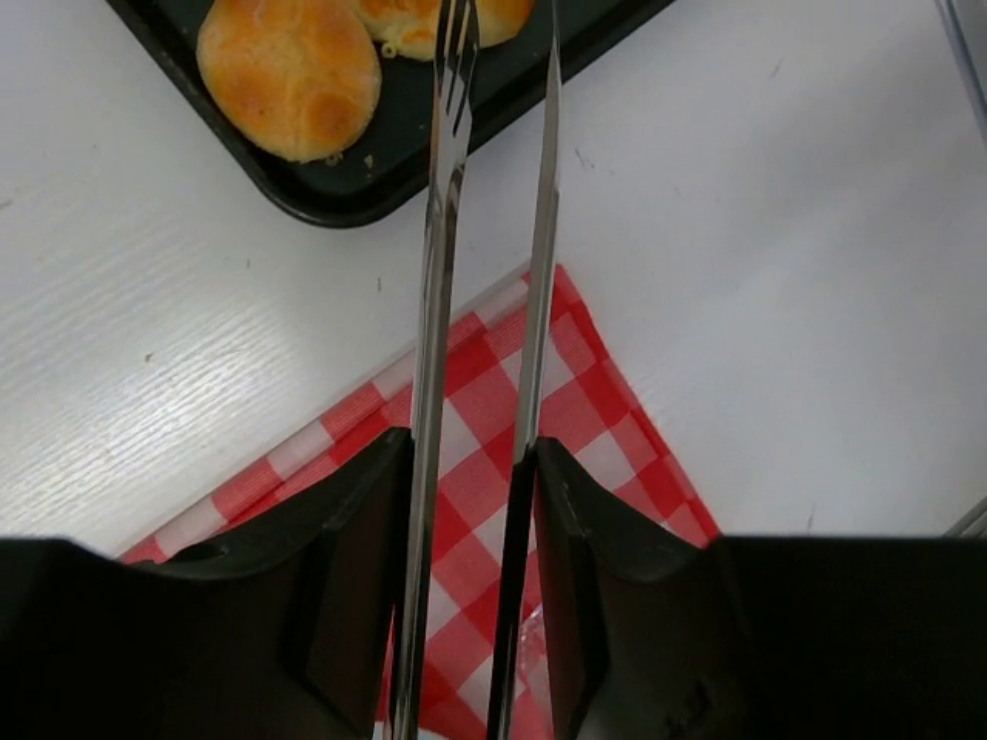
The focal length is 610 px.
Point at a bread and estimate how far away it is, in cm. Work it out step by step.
Position in the image: (289, 68)
Opposite edges: (204, 80), (380, 80)
Size in pixels = 380 - 204 = 176 px
True size ≈ 6.5 cm
Depth = focal length * true size / size in pixels = 610 * 6.5 / 176 = 22.5 cm
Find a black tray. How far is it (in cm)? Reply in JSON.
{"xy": [381, 170], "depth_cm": 26.9}
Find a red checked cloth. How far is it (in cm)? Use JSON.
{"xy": [591, 409], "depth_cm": 30.3}
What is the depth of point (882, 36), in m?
0.33
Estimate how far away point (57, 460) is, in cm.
25.2
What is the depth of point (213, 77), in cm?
22.4
